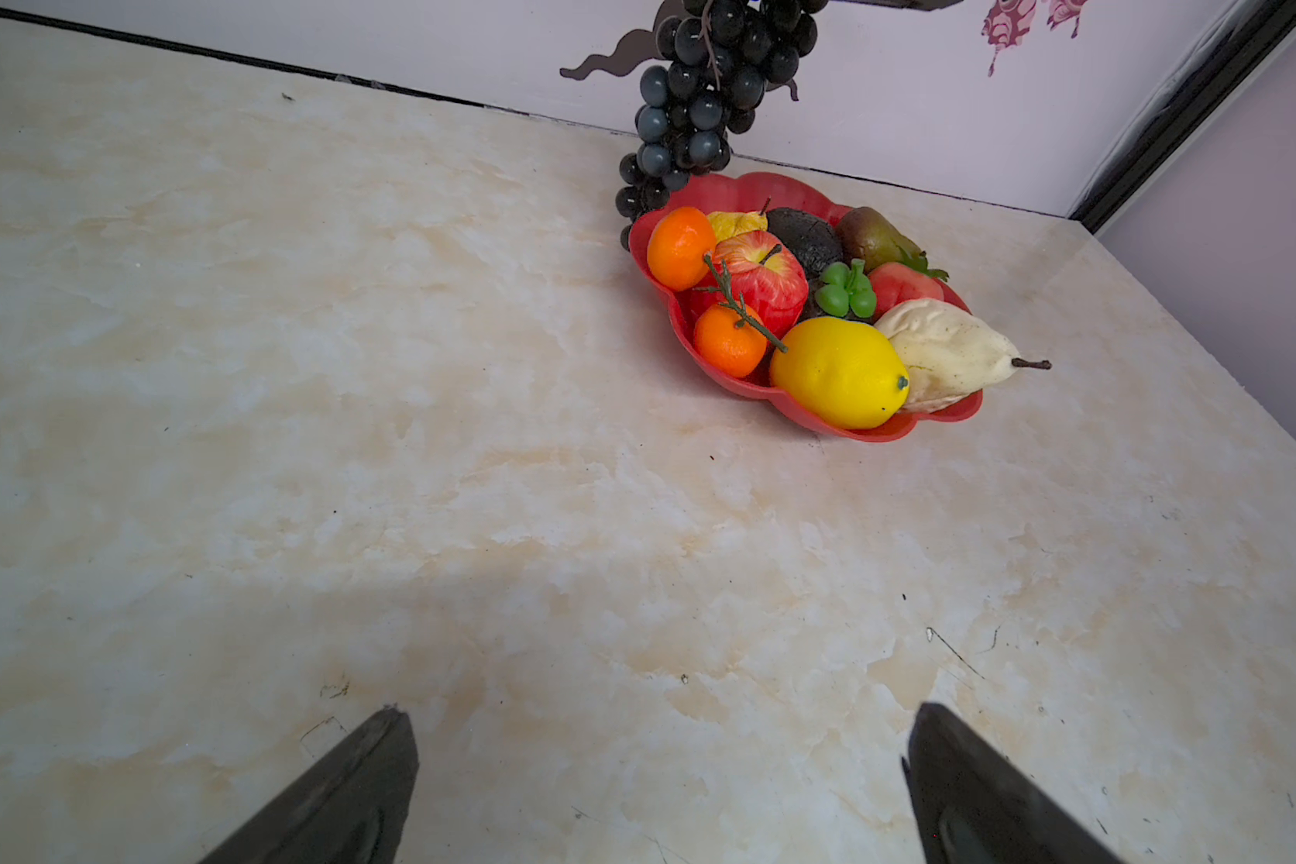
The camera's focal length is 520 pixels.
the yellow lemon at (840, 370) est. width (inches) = 2.8
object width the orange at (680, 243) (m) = 0.032
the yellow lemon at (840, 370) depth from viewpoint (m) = 0.281
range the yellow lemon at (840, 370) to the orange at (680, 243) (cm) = 11.0
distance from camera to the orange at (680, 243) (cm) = 29.3
